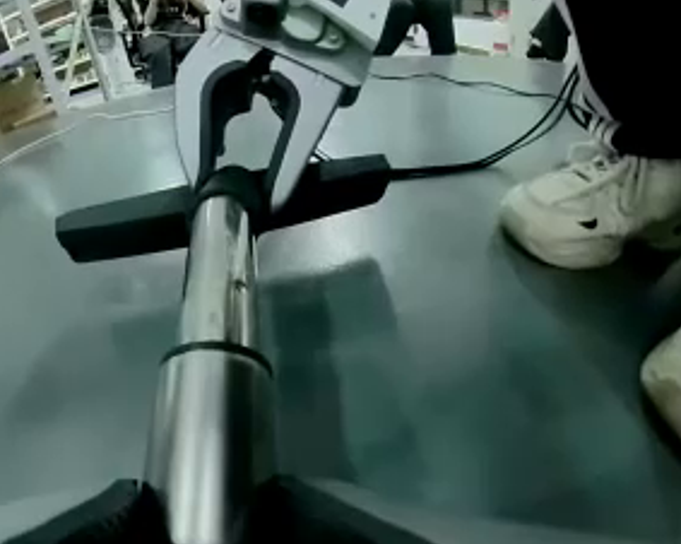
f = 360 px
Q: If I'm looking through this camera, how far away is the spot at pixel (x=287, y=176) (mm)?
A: 238
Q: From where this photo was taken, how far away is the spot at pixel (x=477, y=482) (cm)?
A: 17.2
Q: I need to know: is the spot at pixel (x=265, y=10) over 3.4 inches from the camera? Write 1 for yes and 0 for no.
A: 1
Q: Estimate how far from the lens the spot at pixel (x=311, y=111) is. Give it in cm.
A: 23.3
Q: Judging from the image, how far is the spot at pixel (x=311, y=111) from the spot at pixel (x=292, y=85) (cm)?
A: 2.2
